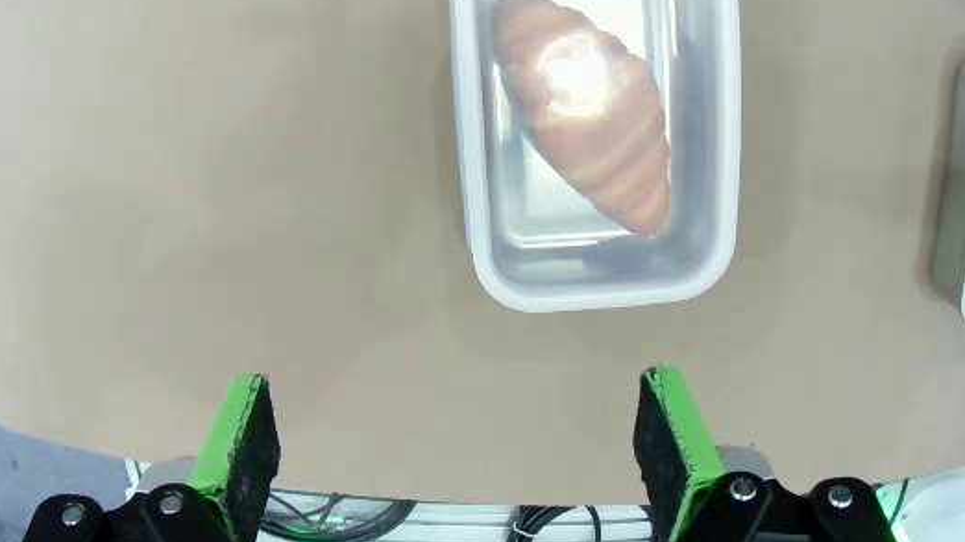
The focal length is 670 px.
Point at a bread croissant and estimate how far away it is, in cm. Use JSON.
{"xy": [585, 93], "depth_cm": 31.0}
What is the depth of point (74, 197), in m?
0.39
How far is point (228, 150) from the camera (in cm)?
37.5
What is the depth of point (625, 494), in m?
0.43
